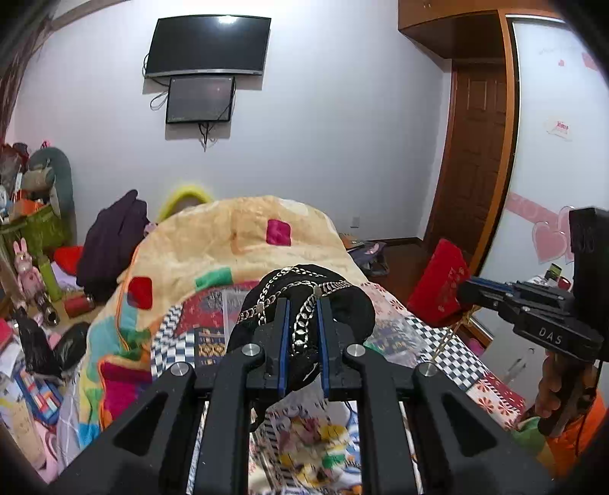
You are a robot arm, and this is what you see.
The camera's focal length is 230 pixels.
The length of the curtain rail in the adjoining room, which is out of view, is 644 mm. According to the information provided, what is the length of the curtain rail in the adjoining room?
644 mm
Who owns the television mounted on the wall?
The photograph cannot show this.
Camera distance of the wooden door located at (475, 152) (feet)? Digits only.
5.0
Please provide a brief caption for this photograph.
Gripper before a cluttered bed
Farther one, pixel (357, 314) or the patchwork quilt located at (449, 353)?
patchwork quilt located at (449, 353)
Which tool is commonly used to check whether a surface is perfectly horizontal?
A spirit level
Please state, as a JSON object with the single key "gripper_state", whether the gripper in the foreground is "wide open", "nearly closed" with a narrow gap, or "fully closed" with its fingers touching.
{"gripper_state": "nearly closed"}
